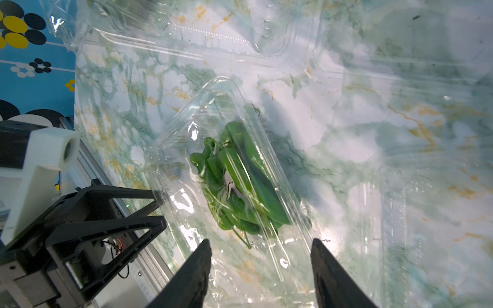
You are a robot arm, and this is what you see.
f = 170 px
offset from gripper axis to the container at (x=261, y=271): 7 mm right and 122 mm down
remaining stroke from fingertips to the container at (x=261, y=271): 61 mm
